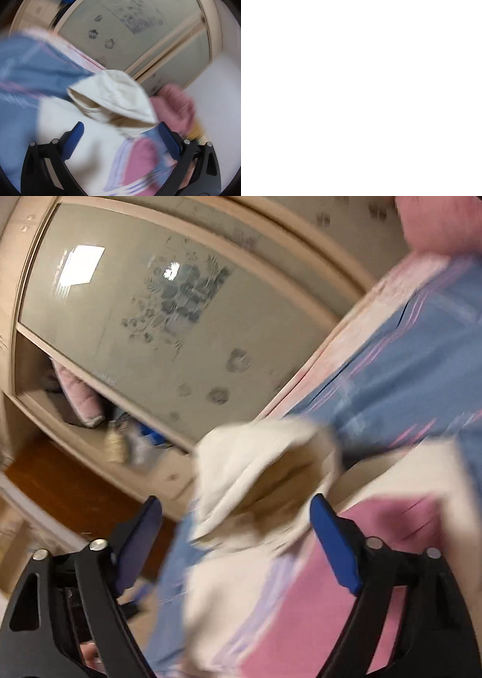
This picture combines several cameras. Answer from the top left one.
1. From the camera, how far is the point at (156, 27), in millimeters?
625 millimeters
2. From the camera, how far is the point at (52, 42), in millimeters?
374 millimeters
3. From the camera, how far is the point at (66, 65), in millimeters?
364 millimeters
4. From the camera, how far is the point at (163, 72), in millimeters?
1043 millimeters
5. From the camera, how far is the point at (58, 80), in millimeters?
282 millimeters
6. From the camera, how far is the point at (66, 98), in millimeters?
256 millimeters
